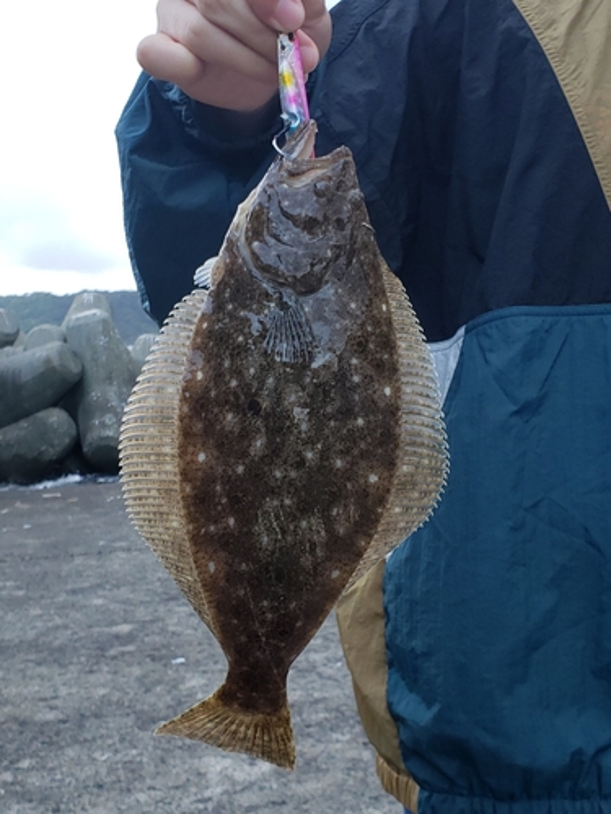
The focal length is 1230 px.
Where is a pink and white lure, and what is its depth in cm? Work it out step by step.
Pixel: (292, 83)
Endpoints: (287, 35), (295, 129)
Span in pixels = √((295 - 287)² + (129 - 35)²) = 94 px
Physical span ≈ 5.0 cm
Distance = focal length × physical span / span in pixels = 1230 × 5.0 / 94 = 65.4 cm
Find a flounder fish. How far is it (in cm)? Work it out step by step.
Pixel: (282, 433)
Endpoints: (238, 751), (312, 121)
Span in pixels = √((312 - 238)² + (751 - 121)²) = 634 px
Physical span ≈ 34.2 cm
Distance = focal length × physical span / span in pixels = 1230 × 34.2 / 634 = 66.4 cm
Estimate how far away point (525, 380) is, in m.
0.789
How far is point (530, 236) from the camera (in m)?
0.796
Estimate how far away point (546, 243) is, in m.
0.798
